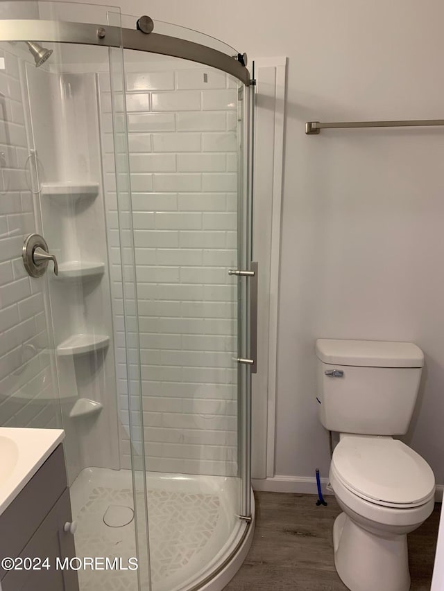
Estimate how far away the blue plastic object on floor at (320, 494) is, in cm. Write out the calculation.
Endpoints: (318, 469), (319, 506)
Actual span ≈ 17.3 cm
Span in pixels = √((319 − 318)² + (506 − 469)²) = 37 px
Focal length ≈ 450 px
Depth = focal length × actual span / span in pixels = 450 × 17.3 / 37 = 210.4 cm
